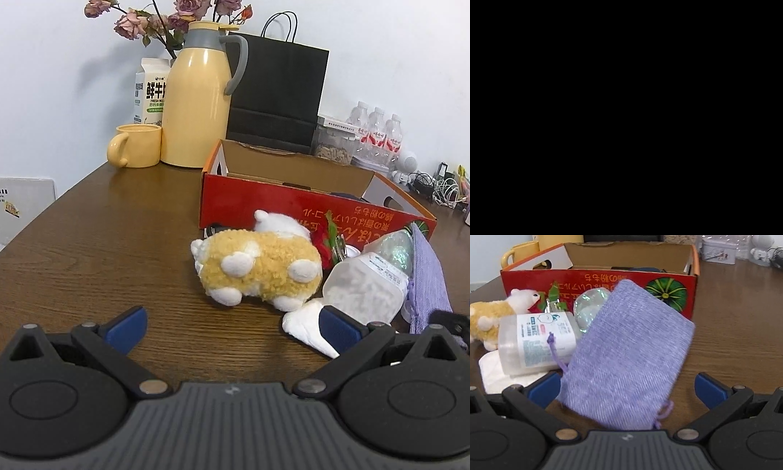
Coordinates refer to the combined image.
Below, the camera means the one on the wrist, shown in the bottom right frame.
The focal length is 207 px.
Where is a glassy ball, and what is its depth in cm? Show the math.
Location: (590, 305)
Opposite edges: (577, 322), (599, 287)
Apparent size = sqrt((599 - 577)^2 + (322 - 287)^2) = 41 px
True size: about 4.3 cm
Depth = focal length * true size / apparent size = 207 * 4.3 / 41 = 21.7 cm
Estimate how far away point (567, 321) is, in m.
0.209
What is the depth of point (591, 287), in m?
0.277
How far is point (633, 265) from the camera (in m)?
0.478
